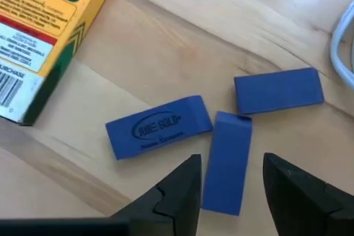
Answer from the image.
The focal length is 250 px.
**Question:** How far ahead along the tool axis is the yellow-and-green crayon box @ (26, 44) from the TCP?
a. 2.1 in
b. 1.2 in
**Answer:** b

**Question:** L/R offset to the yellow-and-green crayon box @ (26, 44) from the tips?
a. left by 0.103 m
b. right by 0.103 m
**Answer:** a

